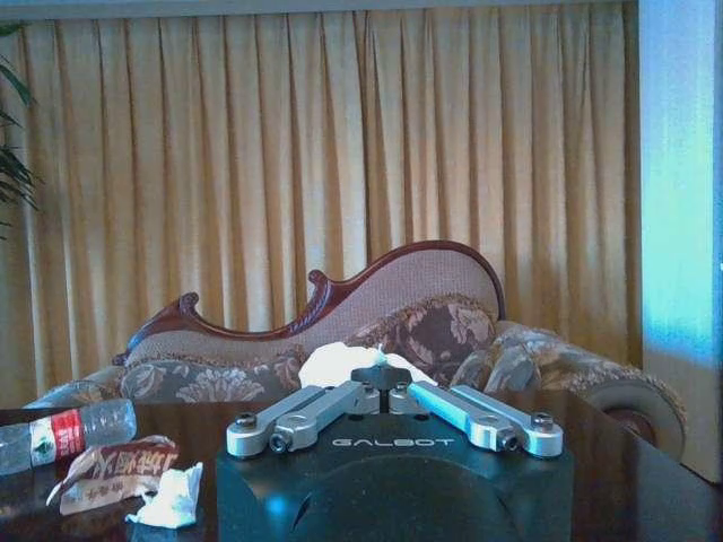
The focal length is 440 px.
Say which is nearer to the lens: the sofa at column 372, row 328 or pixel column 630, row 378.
pixel column 630, row 378

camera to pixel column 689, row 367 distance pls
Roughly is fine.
6 feet

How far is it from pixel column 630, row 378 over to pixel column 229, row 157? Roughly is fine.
7 feet

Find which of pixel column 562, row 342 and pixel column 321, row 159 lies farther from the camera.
pixel column 321, row 159

